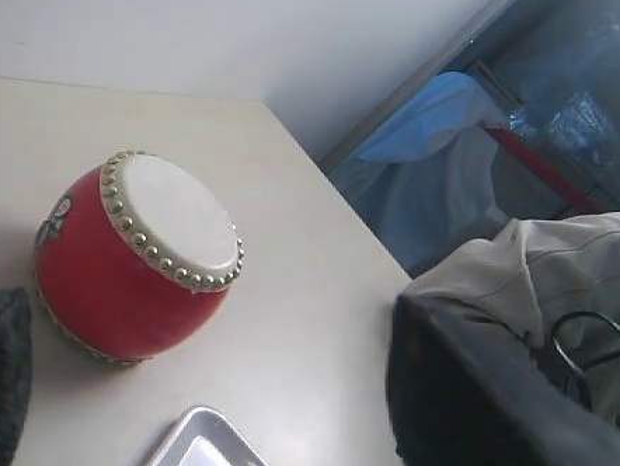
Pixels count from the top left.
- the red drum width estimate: 14.5 centimeters
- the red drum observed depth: 43.4 centimeters
